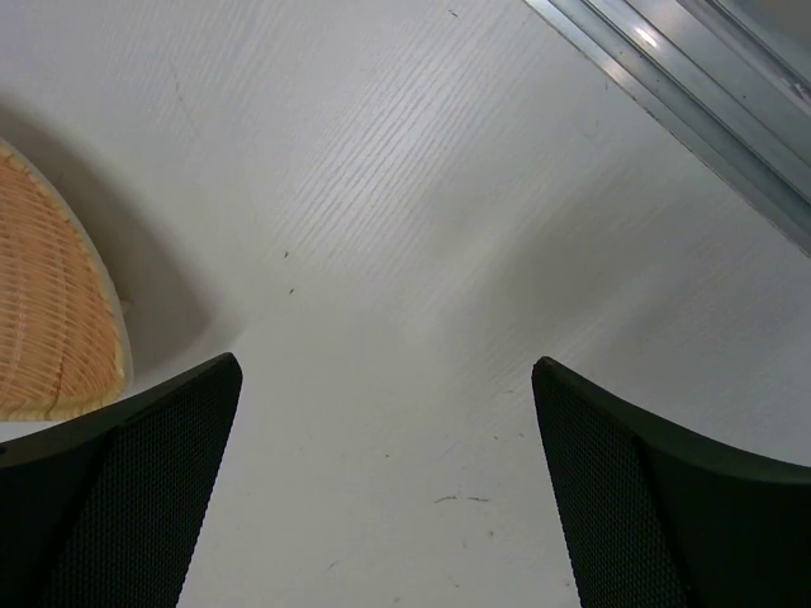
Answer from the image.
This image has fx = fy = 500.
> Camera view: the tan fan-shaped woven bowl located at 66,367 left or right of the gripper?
My answer: left.
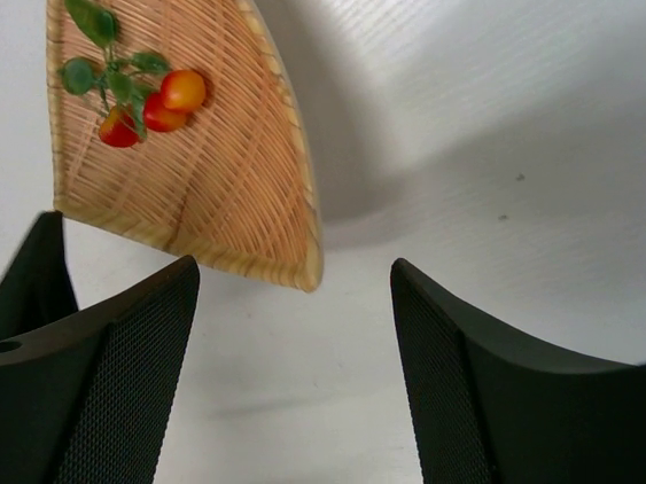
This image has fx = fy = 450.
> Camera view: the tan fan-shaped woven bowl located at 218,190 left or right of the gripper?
My answer: left.
